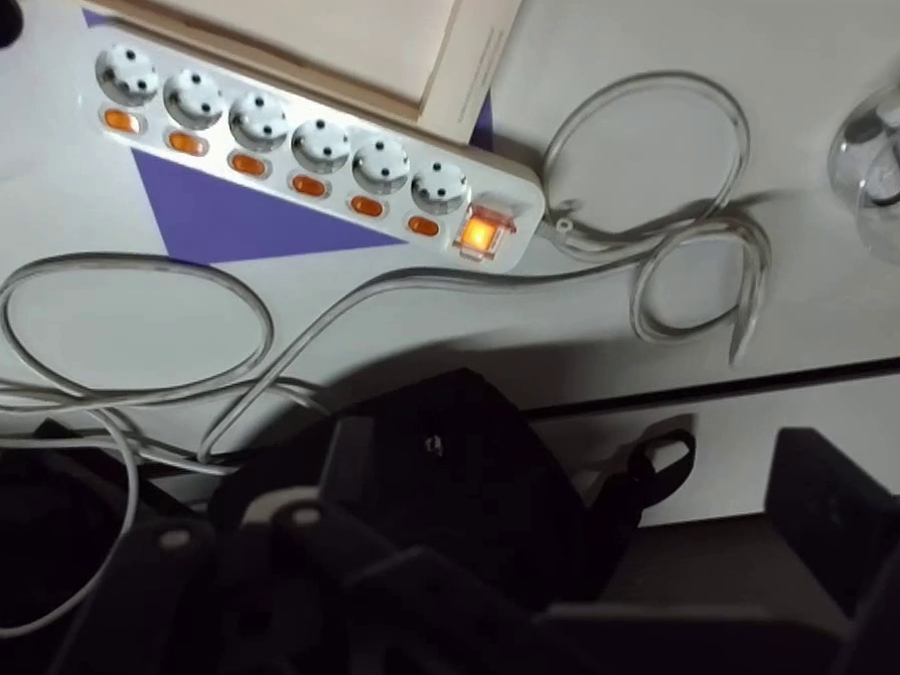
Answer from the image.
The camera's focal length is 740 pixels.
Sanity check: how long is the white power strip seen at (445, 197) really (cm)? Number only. 30.8
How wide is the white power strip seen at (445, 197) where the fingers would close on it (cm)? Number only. 7.1
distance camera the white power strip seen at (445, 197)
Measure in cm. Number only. 52.6
